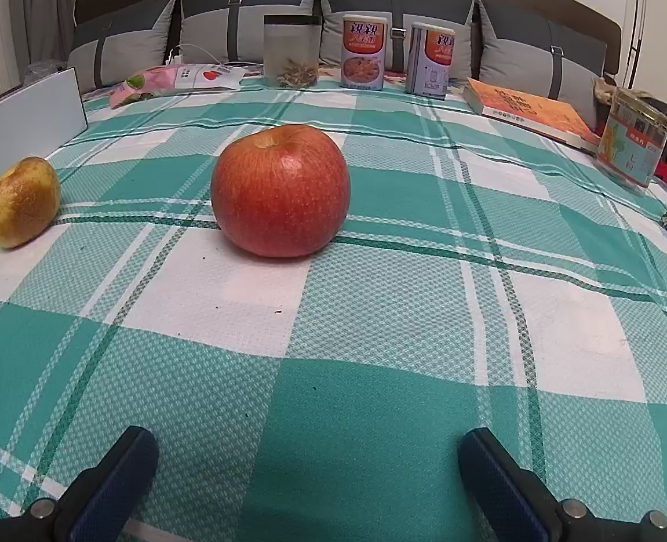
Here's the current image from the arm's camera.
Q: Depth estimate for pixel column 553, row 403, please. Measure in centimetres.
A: The depth is 11.7 centimetres.
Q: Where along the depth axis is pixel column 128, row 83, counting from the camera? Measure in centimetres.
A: Pixel column 128, row 83 sits about 45.3 centimetres away.
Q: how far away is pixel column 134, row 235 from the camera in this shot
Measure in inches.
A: Close to 7.3 inches.
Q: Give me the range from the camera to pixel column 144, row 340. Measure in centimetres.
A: The camera is 12.9 centimetres from pixel column 144, row 340.
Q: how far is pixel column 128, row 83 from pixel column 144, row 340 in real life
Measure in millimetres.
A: I get 532 millimetres.
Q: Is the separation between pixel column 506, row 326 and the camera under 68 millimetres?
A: no
